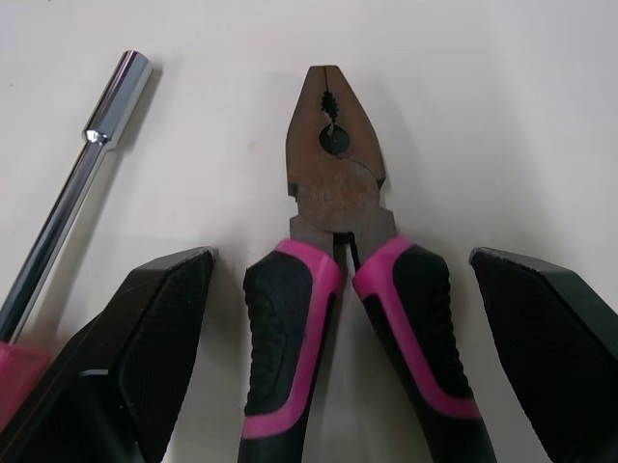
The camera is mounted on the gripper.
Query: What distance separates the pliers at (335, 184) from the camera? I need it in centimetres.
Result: 9.7
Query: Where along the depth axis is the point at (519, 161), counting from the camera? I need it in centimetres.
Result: 11.9
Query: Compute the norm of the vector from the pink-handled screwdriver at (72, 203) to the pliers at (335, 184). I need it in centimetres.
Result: 7.0
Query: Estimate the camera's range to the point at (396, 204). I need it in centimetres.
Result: 11.0
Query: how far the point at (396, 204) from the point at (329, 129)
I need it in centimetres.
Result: 2.9
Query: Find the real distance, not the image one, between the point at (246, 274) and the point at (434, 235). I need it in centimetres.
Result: 5.4
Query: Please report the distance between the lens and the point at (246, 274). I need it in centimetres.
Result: 8.7
